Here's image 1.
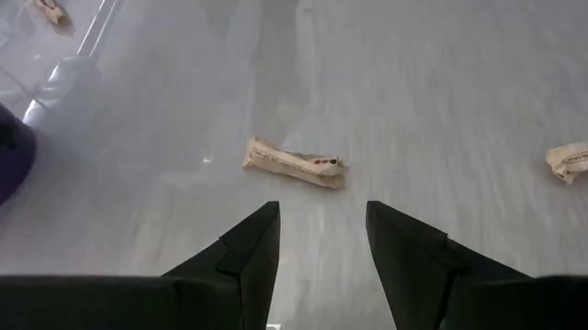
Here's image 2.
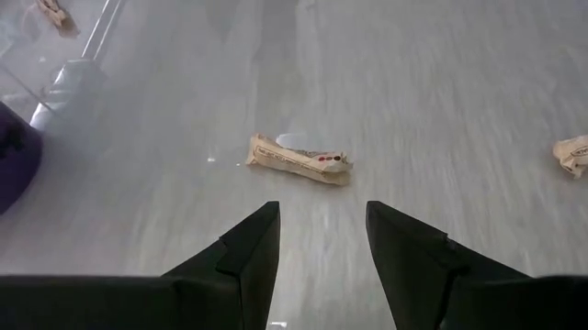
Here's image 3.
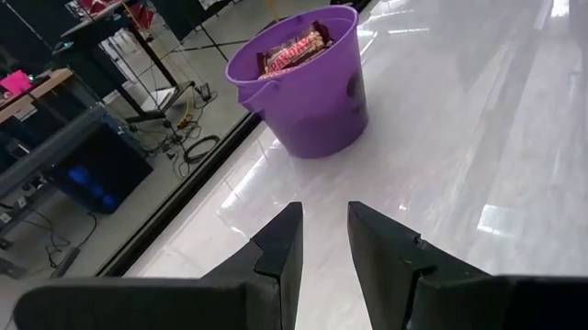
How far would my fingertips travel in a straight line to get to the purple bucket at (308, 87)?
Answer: 180 mm
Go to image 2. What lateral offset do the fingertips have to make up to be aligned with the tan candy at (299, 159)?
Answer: 9 mm to the left
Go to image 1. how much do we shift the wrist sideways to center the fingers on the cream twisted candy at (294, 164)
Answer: 12 mm to the left
